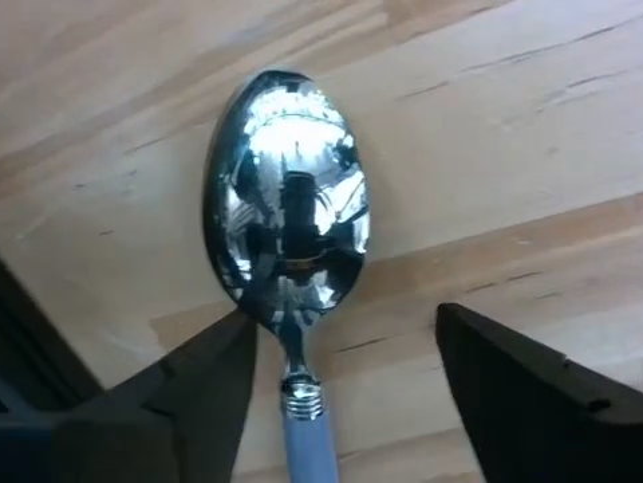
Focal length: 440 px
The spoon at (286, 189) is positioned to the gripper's left.
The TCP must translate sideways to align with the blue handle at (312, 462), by 1.0 centimeters to the left.
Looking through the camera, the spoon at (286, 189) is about 8.0 centimeters away.
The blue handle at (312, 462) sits 11.4 centimeters from the camera.
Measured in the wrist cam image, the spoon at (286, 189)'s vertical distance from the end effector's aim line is 3.8 centimeters up.
